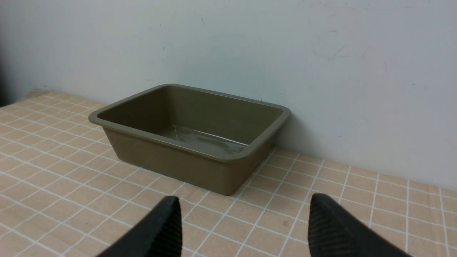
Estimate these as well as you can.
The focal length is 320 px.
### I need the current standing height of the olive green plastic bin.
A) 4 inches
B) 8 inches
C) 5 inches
A

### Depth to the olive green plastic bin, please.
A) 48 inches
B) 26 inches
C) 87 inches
B

